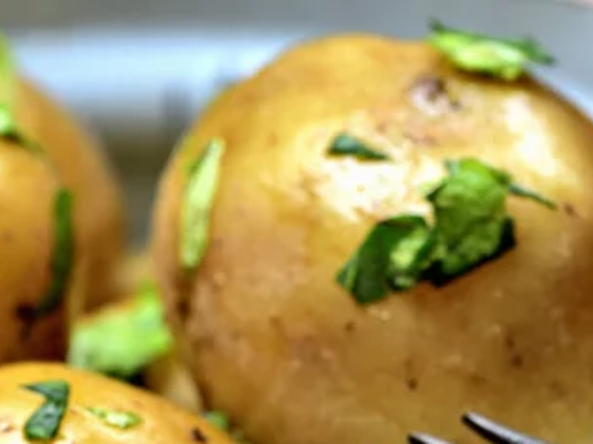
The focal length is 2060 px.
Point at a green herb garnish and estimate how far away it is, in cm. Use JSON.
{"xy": [439, 242], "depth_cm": 20.0}
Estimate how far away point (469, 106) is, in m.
0.212
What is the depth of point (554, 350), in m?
0.201
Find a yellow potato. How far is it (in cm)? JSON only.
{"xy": [423, 341], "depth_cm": 20.0}
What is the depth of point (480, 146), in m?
0.207
